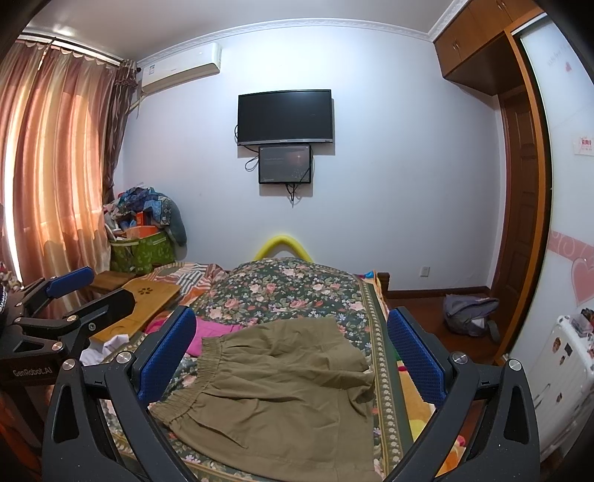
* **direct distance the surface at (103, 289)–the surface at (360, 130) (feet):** 6.9
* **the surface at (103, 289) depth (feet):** 3.4
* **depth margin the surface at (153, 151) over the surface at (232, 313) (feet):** 3.3
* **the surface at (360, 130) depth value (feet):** 5.2
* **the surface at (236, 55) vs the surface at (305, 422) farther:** surface at (236, 55)
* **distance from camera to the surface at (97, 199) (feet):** 4.8
